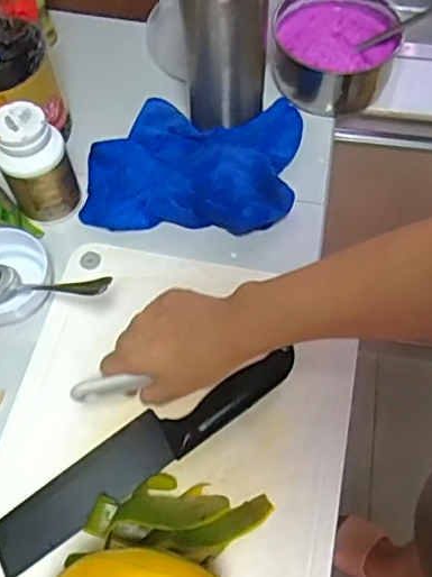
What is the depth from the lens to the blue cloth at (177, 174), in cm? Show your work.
Edge pixels: (88, 153), (292, 160)
Physical size across the line of sight ≈ 20.8 cm
Size in pixels = √((292 − 88)² + (160 − 153)²) = 204 px
Focal length ≈ 640 px
Distance = focal length × physical size ÷ size in pixels = 640 × 20.8 ÷ 204 = 65.3 cm
